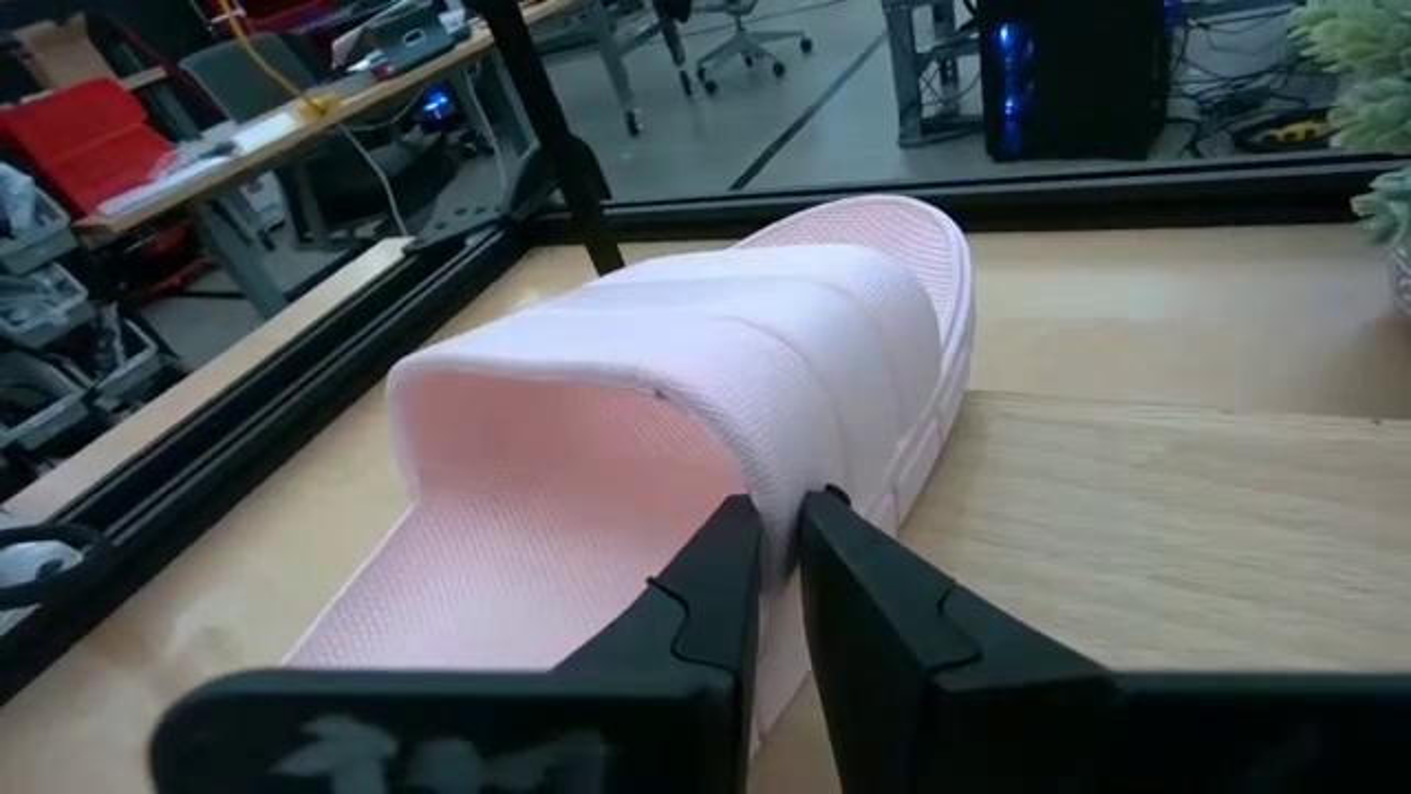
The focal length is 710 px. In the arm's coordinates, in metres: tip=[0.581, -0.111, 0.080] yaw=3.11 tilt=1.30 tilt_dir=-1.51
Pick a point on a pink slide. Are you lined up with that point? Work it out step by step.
Pink slide: at (752, 367)
Where the gripper would land if lowered vertically: (776, 521)
Offset right in the picture ~ 0.002 m
Offset up in the picture ~ 0.017 m
Picture right, in the arm's axes = (cos(yaw), sin(yaw)) = (cos(3.11), sin(3.11)) = (-1.000, 0.032)
Picture up, in the arm's axes = (-sin(yaw), cos(yaw)) = (-0.032, -1.000)
Move = offset right * picture right + offset up * picture up = 0.002 * (-1.000, 0.032) + 0.017 * (-0.032, -1.000) = (-0.003, -0.017) m
Goal = tip + move = (0.581, -0.111) + (-0.003, -0.017) = (0.578, -0.128) m
Length of the move = sqrt((-0.003)**2 + (-0.017)**2) = 0.017 m
Lined up (within 0.02 m)? 0.017 < 0.02, so yes
